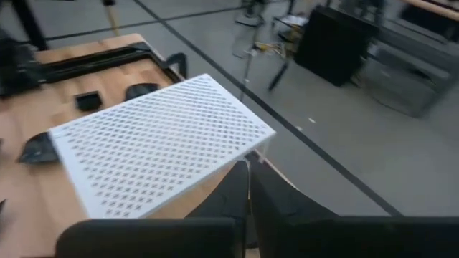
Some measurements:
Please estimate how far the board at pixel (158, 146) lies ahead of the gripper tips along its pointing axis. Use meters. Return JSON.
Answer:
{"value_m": 0.243}
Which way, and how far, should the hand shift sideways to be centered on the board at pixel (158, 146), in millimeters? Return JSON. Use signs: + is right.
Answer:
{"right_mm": -120}
